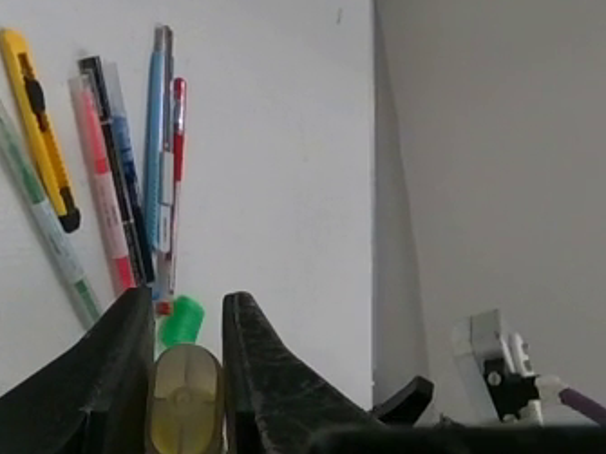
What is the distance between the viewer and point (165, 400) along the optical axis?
0.376 feet

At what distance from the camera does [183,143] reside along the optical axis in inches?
18.12

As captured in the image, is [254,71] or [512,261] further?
[512,261]

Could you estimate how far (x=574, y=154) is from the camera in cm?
82.6

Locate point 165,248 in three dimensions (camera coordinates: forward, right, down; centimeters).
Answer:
(42.2, -8.3, 1.3)

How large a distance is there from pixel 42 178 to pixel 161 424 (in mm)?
253

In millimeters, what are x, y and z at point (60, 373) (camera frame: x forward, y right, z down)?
(94, -33, 20)

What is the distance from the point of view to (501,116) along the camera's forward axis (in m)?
0.851

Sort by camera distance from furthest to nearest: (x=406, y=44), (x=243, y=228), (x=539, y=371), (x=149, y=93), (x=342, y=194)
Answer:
(x=406, y=44) → (x=539, y=371) → (x=342, y=194) → (x=243, y=228) → (x=149, y=93)

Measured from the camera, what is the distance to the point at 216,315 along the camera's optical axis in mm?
494

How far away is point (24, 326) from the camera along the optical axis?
0.329 m

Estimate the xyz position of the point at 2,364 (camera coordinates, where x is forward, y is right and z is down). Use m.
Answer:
(0.317, -0.141, 0.065)

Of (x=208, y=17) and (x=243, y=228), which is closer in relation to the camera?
(x=208, y=17)

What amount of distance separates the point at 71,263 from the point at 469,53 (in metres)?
0.642

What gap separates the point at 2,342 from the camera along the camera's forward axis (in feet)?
1.041

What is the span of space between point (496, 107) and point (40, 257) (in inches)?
25.21

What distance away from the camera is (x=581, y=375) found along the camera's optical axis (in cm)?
81.5

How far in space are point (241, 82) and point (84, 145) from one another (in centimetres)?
19.0

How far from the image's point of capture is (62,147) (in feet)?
1.167

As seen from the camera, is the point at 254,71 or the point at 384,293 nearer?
the point at 254,71

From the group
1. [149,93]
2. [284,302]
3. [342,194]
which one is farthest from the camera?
[342,194]

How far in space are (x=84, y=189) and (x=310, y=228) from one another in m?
0.306

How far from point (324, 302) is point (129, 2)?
0.356m
